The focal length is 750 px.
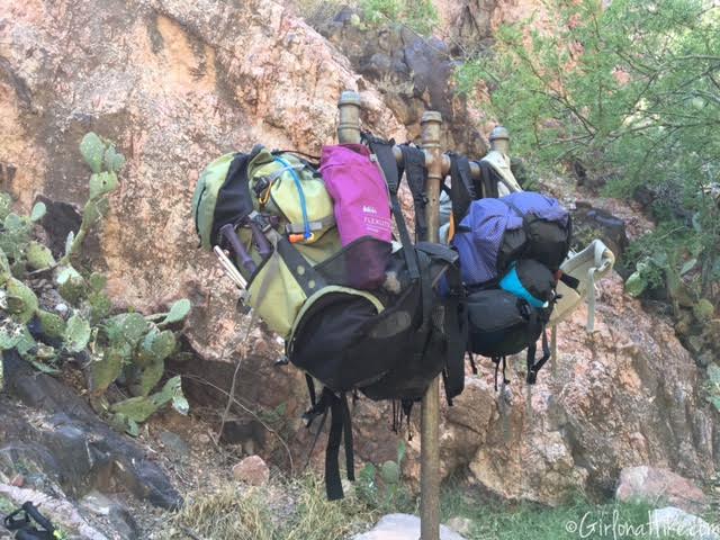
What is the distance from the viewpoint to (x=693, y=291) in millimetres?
7250

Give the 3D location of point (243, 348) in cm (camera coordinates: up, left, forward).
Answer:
(-52, 77, 495)

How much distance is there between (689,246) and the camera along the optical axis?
7207 millimetres

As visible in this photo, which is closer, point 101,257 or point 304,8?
point 101,257

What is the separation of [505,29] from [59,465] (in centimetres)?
476

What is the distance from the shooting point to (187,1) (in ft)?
20.9

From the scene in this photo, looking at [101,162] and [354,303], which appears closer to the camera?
[354,303]

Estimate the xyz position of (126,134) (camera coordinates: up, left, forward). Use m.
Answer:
(1.05, 1.81, 5.79)

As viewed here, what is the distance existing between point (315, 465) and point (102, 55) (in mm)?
3684

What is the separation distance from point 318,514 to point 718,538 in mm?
2263

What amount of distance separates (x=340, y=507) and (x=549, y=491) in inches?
66.9

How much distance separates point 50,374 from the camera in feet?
14.7

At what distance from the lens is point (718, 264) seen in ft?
23.7

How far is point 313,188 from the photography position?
242 cm

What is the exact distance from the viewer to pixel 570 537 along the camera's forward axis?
14.9 feet

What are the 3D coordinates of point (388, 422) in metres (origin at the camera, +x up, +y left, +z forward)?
(-1.10, -0.21, 5.41)

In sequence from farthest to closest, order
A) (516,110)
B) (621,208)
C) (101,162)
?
(621,208), (516,110), (101,162)

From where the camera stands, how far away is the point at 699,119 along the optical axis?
17.7ft

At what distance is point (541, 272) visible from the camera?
2.57m

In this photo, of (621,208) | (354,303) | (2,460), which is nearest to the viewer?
(354,303)

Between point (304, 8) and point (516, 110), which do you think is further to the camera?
point (304, 8)

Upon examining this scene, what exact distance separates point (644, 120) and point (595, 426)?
2.54 meters

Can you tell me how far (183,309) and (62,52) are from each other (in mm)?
2648
